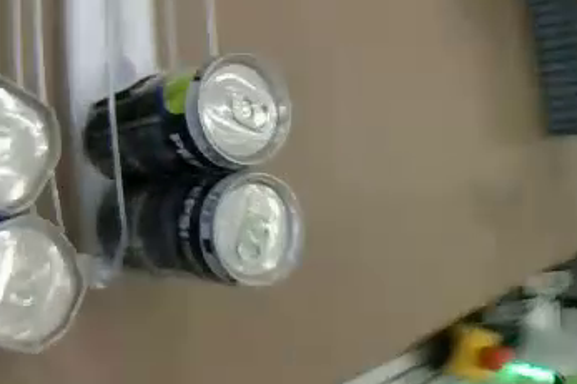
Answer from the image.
What width must the gripper clear to close on the dark can at <231, 230>? (in inches)

2 in.

How far off is the blue Pocari Sweat can at <9, 273> from the dark can at <231, 230>?
(a) 4 in
(b) 15 in
(c) 6 in
(d) 10 in

(a) 4 in

How far from the camera would you say the dark can at <231, 230> is?
(a) 42 in
(b) 11 in
(c) 21 in
(d) 84 in

(b) 11 in

Camera distance of the blue Pocari Sweat can at <9, 273>?
(a) 33 in
(b) 8 in
(c) 16 in

(b) 8 in

